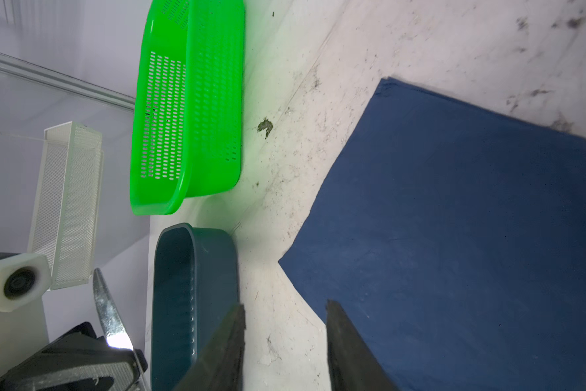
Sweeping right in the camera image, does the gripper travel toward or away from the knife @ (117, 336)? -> away from
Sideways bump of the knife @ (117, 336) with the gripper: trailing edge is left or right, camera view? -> right
